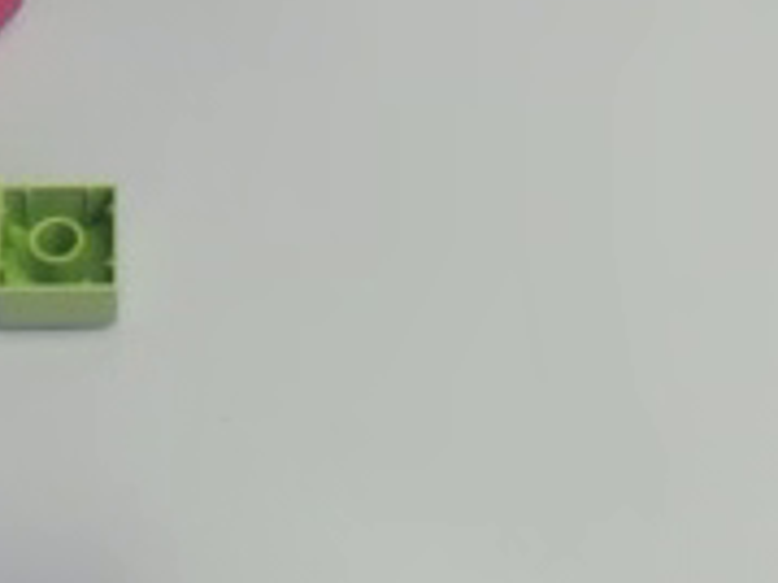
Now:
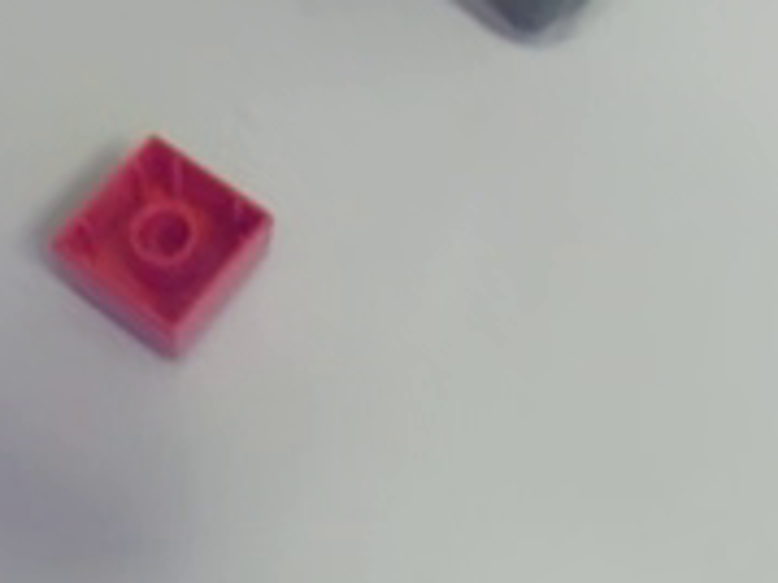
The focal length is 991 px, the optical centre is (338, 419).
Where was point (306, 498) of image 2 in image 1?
[64, 139]
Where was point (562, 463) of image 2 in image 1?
[247, 105]
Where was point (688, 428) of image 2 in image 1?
[340, 81]
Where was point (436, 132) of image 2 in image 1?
out of view
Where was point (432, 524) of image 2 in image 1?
[155, 145]
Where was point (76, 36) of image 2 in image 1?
out of view
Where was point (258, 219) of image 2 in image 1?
out of view
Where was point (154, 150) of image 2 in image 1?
out of view
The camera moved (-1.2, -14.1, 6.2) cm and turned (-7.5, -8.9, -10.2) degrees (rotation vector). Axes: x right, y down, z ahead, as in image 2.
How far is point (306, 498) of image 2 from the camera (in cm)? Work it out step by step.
Match in image 1: (64, 139)
Lens distortion: too large to triangulate
Estimated depth ≈ 20.2 cm
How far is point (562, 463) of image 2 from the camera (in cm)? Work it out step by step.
Match in image 1: (247, 105)
Lens distortion: too large to triangulate
Estimated depth ≈ 21.1 cm
